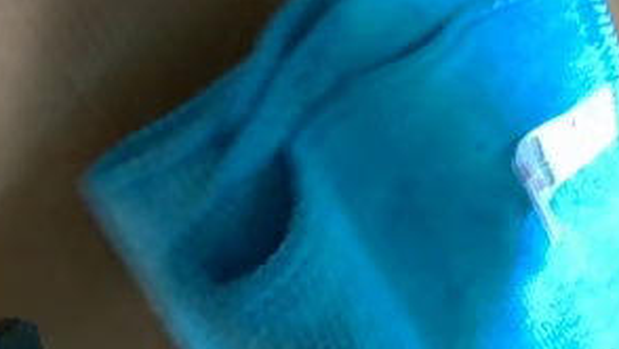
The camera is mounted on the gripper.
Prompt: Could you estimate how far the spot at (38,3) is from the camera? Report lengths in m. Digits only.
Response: 0.128

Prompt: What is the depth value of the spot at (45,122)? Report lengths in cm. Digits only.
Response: 13.2

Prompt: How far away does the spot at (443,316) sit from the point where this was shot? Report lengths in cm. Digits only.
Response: 15.7

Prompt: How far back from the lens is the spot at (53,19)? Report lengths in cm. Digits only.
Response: 13.0

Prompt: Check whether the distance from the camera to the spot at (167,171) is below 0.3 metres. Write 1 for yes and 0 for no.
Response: 1

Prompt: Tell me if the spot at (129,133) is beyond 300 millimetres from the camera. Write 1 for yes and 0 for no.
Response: 0

